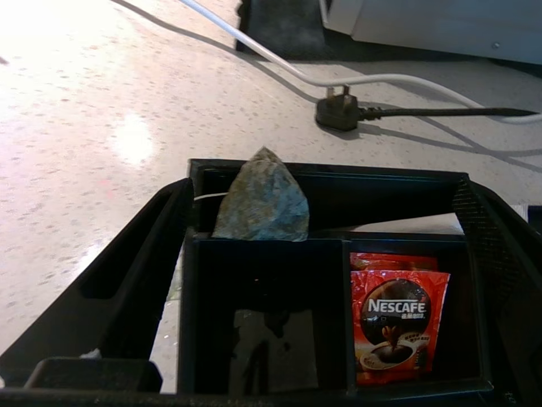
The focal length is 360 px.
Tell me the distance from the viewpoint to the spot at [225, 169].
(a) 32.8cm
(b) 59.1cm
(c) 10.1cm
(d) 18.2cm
d
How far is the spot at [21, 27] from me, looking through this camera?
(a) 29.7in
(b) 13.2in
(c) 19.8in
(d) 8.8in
b
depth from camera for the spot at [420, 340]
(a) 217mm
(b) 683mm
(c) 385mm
a
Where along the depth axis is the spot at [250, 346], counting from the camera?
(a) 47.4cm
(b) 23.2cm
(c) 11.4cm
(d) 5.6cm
b
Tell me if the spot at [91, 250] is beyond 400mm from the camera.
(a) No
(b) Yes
a
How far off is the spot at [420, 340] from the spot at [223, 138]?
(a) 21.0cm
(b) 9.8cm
a
